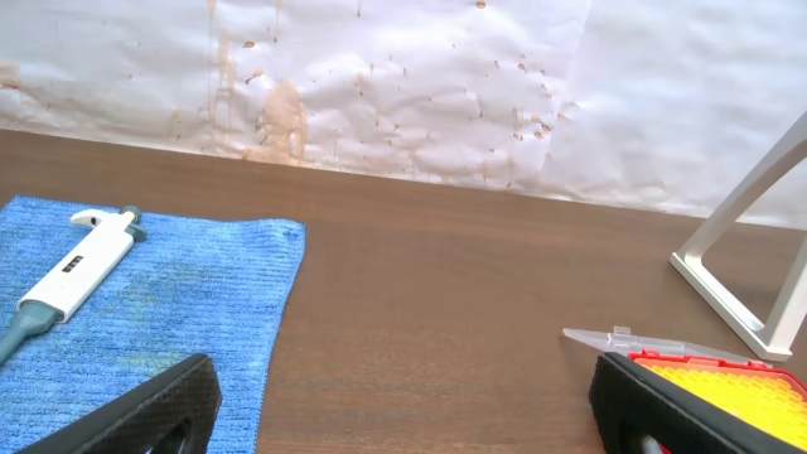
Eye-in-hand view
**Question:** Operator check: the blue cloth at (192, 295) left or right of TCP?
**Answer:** Left.

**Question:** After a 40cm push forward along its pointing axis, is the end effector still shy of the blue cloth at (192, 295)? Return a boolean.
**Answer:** False

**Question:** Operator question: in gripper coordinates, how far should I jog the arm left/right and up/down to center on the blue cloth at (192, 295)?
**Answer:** 18.3cm to the left, 12.9cm down.

